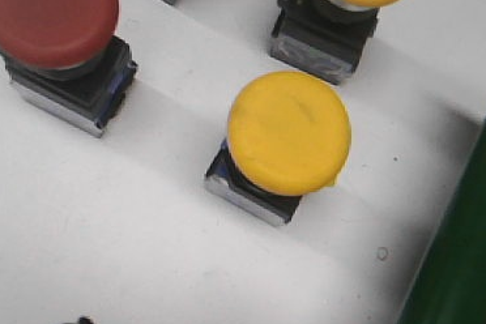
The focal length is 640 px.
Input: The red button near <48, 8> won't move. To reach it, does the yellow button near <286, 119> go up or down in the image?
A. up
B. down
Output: A. up
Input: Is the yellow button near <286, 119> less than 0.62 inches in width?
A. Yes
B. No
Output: B. No
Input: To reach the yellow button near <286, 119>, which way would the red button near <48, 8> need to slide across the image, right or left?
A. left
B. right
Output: B. right
